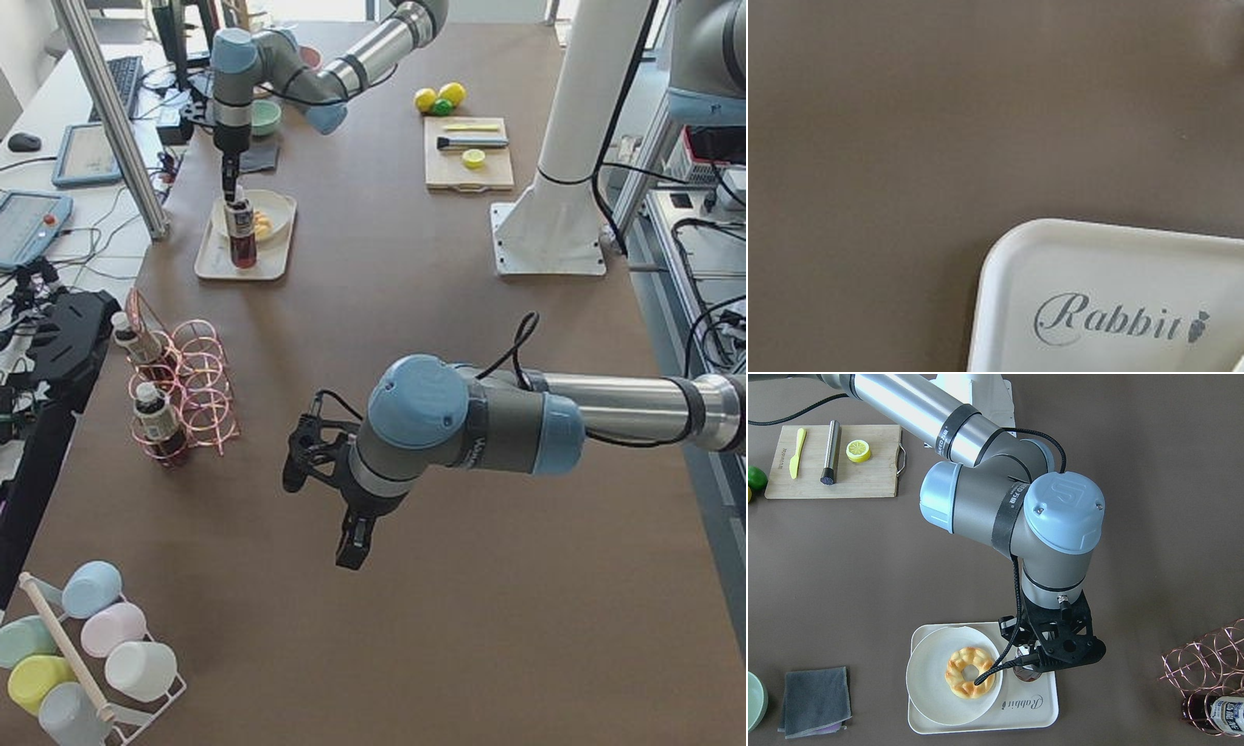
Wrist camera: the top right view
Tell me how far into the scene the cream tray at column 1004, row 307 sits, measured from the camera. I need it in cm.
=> 36.6
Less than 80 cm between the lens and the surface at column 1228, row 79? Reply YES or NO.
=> YES
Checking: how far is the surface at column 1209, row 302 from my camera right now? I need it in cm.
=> 35.6
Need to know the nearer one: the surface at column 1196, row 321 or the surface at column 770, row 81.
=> surface at column 1196, row 321
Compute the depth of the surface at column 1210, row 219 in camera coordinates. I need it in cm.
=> 36.8
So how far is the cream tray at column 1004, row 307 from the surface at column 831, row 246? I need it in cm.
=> 9.8
